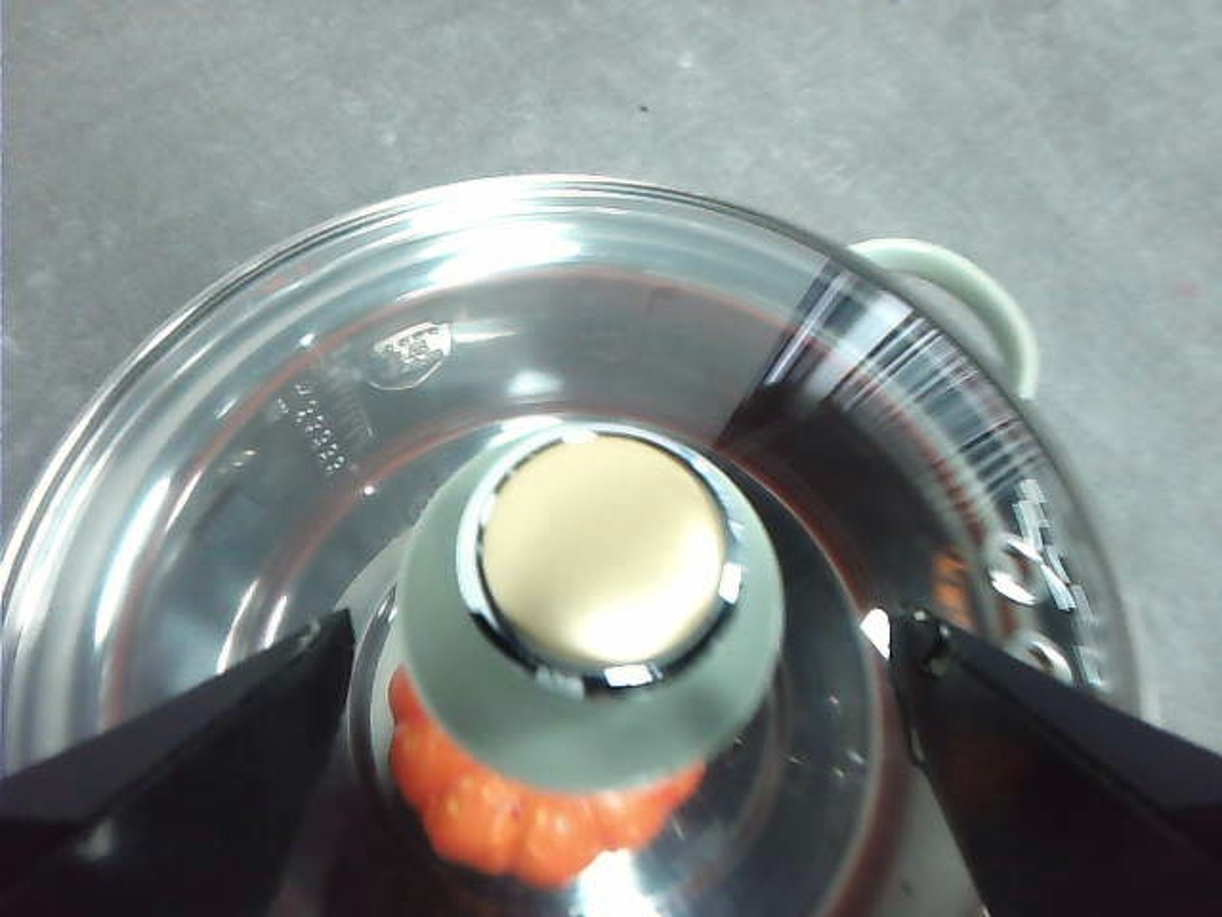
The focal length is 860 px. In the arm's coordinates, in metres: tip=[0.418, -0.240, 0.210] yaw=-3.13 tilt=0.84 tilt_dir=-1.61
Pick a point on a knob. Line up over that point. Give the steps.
Knob: at (592, 608)
Where the gripper would land: (622, 642)
Offset right in the image ≈ -0.005 m
Offset up in the image ≈ 0.005 m
Image right, in the arm's axes = (cos(yaw), sin(yaw)) = (cos(-3.13), sin(-3.13)) = (-1.000, -0.012)
Image up, in the arm's axes = (-sin(yaw), cos(yaw)) = (0.012, -1.000)
Move = offset right × image right + offset up × image up = -0.005 × (-1.000, -0.012) + 0.005 × (0.012, -1.000) = (0.005, -0.005) m
Goal = tip + move = (0.418, -0.240) + (0.005, -0.005) = (0.423, -0.245) m
Length of the move = √(0.005² + (-0.005)²) = 0.007 m
Already lined up (within 0.02 m)? 0.007 < 0.02, so yes
